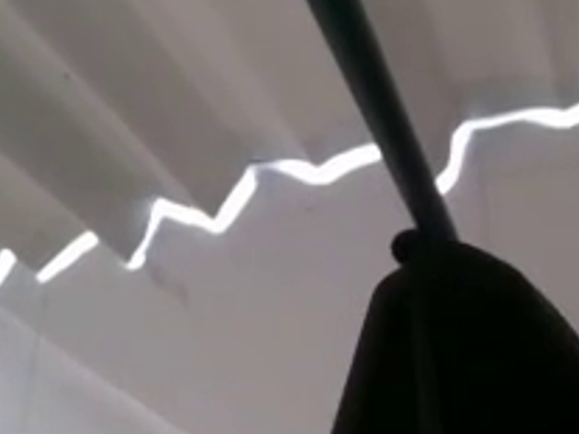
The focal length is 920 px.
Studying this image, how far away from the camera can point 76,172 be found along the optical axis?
1464 mm

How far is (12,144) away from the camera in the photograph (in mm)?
1359

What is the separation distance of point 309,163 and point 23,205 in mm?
471

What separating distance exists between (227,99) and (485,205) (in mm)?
427

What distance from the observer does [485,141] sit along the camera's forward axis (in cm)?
143.9

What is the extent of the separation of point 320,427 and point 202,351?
260 mm

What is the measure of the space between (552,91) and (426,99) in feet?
0.627

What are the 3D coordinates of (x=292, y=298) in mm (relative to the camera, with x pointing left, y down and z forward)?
(-9, 130, 1425)

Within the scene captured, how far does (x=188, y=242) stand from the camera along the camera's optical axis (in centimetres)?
156.0

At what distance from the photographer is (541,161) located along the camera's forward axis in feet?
4.535

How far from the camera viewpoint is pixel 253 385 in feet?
4.520

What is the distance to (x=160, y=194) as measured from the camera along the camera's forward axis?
155.2 centimetres

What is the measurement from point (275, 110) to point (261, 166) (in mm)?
151

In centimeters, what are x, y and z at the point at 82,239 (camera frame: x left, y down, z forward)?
(35.3, 4.3, 161.4)

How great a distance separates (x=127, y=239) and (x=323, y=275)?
1.176 feet

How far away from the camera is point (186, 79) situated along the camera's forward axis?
4.548 ft

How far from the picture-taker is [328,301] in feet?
4.596

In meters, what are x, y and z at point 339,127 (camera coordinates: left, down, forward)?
(-0.085, -0.138, 1.455)

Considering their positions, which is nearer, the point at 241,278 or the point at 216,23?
the point at 216,23
